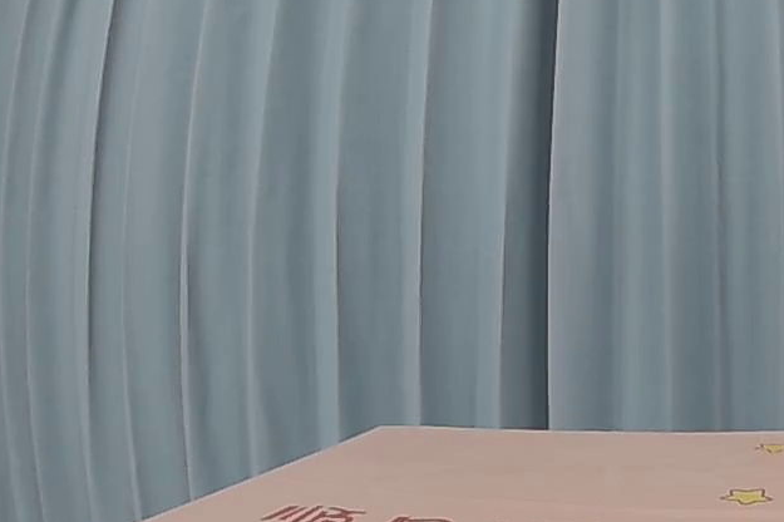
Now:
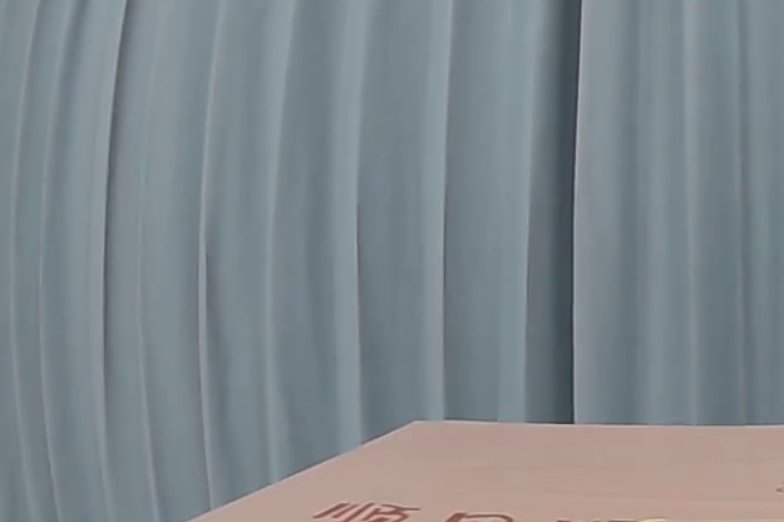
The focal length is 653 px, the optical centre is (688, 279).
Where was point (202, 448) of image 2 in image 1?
[184, 455]
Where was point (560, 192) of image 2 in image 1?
[535, 199]
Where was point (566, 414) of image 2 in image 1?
[540, 420]
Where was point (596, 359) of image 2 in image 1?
[571, 366]
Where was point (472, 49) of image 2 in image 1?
[450, 57]
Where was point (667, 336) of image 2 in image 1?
[642, 343]
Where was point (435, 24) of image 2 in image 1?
[414, 32]
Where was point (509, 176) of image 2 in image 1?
[486, 183]
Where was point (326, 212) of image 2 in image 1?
[307, 219]
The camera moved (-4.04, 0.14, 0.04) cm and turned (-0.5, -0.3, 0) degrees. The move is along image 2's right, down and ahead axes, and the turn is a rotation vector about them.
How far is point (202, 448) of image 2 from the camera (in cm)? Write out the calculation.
In image 1: (184, 455)
Lens distortion: too large to triangulate
Depth by eye ≈ 123.2 cm
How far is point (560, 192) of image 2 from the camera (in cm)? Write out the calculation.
In image 1: (535, 199)
Lens distortion: small
Without the rotation = (535, 199) rotated by (0.5, 0.3, 0) degrees = (538, 193)
Shift in x = 538 - 560 = -22 px
Pixels from centre = 538 - 688 = -150 px
Depth = (focal length * move right - pixels from centre * move ahead) / shift = (653 * (-4.04) - (-150) * 0.04) / (-22) = (-2638.12 - (-6)) / (-22) = -2632.12 / (-22) = 119.6 cm
